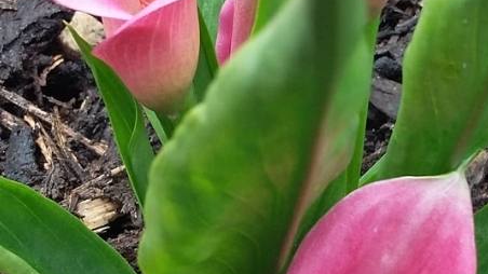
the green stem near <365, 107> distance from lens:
0.445 metres
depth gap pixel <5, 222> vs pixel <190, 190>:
0.081 metres
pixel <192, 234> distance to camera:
0.349 metres
